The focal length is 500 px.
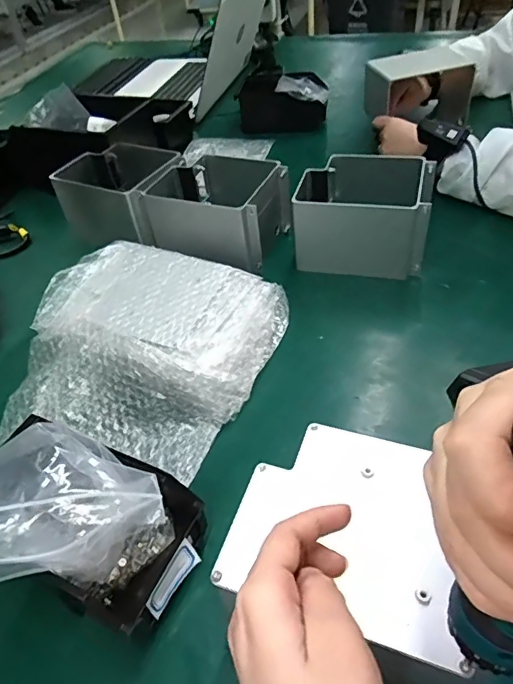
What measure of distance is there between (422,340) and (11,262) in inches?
22.66

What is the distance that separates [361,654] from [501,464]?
9.3 centimetres

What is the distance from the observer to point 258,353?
1.755 feet

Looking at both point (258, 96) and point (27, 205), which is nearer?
point (27, 205)

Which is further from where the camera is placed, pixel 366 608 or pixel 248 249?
pixel 248 249

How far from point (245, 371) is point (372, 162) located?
354 millimetres

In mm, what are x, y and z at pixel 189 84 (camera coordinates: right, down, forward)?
(-185, -711, 1385)

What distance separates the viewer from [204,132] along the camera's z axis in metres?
1.046

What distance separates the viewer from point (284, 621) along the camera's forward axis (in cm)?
19.1

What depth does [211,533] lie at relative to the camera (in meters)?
0.428

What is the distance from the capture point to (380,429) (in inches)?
19.10

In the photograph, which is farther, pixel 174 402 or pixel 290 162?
pixel 290 162

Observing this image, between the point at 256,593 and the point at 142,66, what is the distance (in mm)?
1479

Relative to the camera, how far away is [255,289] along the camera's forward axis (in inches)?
21.41

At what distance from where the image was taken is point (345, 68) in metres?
1.237

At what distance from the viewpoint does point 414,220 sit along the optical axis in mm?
575

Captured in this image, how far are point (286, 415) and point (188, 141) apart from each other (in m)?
0.671

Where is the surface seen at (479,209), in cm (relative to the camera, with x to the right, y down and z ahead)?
(32.1, -19.0, 72.3)

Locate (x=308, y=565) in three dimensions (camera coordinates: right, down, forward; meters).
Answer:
(0.025, 0.109, 0.245)

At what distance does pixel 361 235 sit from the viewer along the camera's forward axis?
24.13 inches

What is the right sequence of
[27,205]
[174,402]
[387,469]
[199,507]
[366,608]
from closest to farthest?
1. [366,608]
2. [387,469]
3. [199,507]
4. [174,402]
5. [27,205]

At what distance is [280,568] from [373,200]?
592 mm

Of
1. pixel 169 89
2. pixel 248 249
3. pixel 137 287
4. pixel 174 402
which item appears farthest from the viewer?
pixel 169 89
